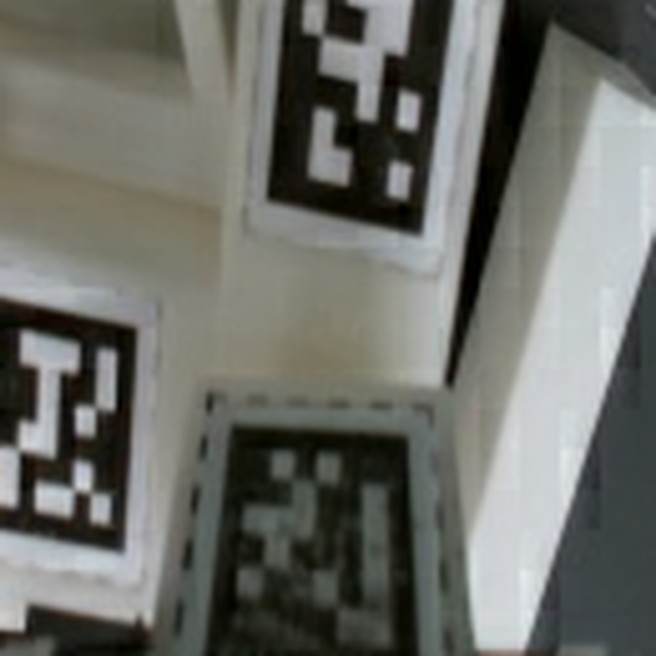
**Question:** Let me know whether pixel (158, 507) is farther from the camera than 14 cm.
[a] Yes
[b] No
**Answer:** b

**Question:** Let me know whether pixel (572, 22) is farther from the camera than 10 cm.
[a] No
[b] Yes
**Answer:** b

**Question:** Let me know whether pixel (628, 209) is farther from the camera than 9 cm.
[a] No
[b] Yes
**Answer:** b

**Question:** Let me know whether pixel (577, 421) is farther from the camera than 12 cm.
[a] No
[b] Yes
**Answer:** b

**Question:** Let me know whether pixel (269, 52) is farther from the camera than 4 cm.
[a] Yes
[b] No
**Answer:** a

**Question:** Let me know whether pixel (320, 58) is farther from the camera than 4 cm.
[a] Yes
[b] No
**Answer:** a

